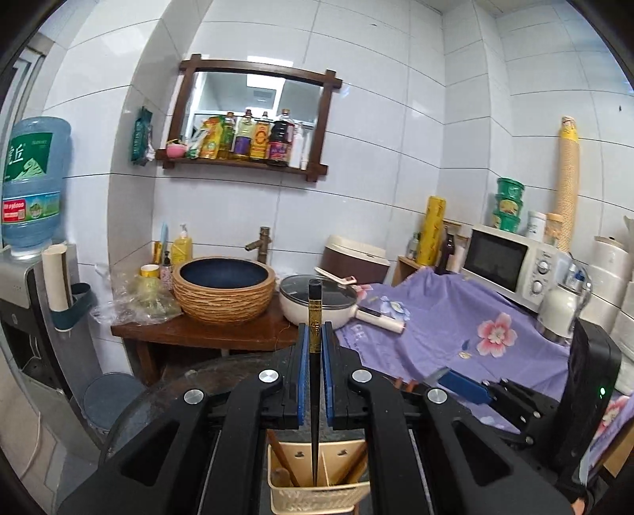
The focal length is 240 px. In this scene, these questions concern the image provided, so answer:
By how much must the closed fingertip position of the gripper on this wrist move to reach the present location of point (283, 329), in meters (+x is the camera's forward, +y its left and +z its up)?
(0.683, 0.115, -0.180)

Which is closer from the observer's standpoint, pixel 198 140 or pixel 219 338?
pixel 219 338

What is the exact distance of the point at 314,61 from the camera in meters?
0.890

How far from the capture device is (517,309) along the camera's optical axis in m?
0.662

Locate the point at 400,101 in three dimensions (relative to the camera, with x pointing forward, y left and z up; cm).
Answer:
(105.6, -46.4, 91.1)

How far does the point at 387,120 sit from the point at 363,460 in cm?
136.1

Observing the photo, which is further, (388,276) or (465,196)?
(388,276)

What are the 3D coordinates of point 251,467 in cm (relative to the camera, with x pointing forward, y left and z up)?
(4.2, 1.6, -4.9)

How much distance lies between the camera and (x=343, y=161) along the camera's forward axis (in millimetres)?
1093

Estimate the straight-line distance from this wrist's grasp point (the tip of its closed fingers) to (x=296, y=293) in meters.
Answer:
0.685

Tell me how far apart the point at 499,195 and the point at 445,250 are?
1.219 feet

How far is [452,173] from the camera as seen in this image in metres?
1.139

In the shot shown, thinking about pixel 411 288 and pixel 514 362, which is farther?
pixel 411 288

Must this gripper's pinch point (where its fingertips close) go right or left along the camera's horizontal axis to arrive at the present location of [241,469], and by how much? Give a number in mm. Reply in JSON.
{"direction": "left", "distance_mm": 17}

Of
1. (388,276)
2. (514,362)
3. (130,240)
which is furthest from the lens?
(388,276)

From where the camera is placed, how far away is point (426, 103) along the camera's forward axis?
1.088 m

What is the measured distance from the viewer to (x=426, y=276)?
106.3cm

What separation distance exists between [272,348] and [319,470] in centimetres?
51.0

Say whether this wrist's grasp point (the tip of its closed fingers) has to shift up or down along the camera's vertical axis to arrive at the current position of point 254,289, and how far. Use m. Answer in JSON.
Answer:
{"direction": "down", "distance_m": 0.037}

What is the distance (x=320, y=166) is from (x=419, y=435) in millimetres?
1090

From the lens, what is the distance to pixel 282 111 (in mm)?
861

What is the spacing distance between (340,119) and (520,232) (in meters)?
1.017

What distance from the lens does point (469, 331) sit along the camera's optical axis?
29.99 inches

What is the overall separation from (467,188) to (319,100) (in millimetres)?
863

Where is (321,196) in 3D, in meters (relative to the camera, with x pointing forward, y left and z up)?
(1.119, -0.025, 0.331)

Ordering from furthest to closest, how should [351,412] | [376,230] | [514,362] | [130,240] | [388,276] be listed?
[388,276] > [376,230] > [130,240] > [514,362] > [351,412]

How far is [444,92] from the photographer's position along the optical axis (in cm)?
109.0
